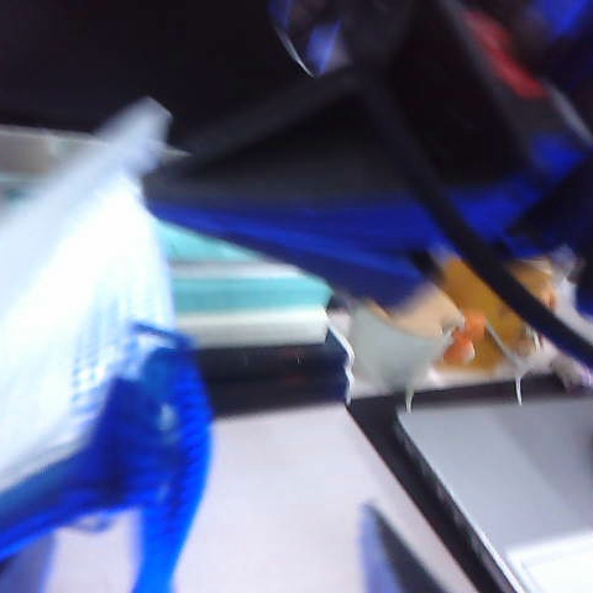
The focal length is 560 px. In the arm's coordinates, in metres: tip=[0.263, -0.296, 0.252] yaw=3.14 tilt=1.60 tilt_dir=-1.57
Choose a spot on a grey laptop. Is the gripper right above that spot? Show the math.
Grey laptop: at (519, 475)
Going straight down, the gripper lands: below the image
Error right in the image: about 0.266 m
Error up in the image: about 0.266 m
Image right, in the arm's axes = (cos(yaw), sin(yaw)) = (cos(3.14), sin(3.14)) = (-1.000, 0.002)
Image up, in the arm's axes = (-sin(yaw), cos(yaw)) = (-0.002, -1.000)
Move = error right * image right + error up * image up = 0.266 * (-1.000, 0.002) + 0.266 * (-0.002, -1.000) = (-0.267, -0.265) m
Target = tip + move = (0.263, -0.296) + (-0.267, -0.265) = (-0.004, -0.561) m
Length of the move = sqrt((-0.267)^2 + (-0.265)^2) = 0.376 m
Lined up (within 0.02 m)? 0.376 >= 0.02, so no
